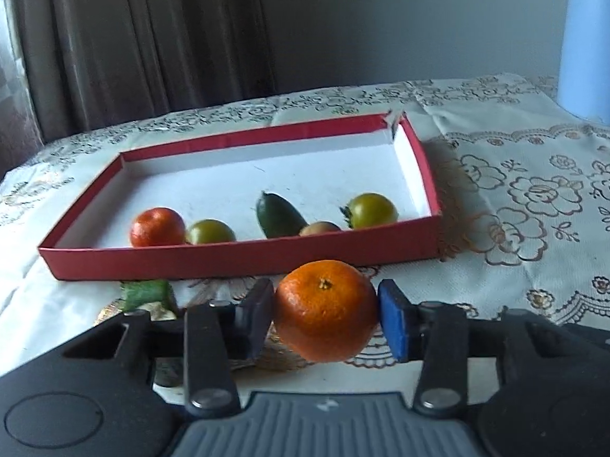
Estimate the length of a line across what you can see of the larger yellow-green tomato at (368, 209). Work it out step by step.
Actual size ≈ 3.6 cm
Edge pixels: (343, 215), (394, 204)
Apparent size = √((394 − 343)² + (215 − 204)²) = 52 px
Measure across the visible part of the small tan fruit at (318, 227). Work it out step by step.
Actual size ≈ 2.4 cm
Edge pixels: (301, 230), (337, 225)
Apparent size = √((337 − 301)² + (230 − 225)²) = 36 px
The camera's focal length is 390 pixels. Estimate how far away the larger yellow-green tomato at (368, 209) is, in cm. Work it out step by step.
Depth = focal length × actual size ÷ apparent size = 390 × 3.6 ÷ 52 = 27.0 cm
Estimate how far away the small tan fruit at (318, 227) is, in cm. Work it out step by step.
Depth = focal length × actual size ÷ apparent size = 390 × 2.4 ÷ 36 = 26.0 cm
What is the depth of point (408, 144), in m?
0.358
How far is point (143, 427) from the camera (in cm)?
5.2
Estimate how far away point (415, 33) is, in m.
1.087
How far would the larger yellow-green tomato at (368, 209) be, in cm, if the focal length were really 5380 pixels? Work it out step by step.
Depth = focal length × actual size ÷ apparent size = 5380 × 3.6 ÷ 52 = 372.5 cm
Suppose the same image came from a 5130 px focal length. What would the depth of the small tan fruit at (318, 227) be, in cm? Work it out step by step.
Depth = focal length × actual size ÷ apparent size = 5130 × 2.4 ÷ 36 = 342.0 cm
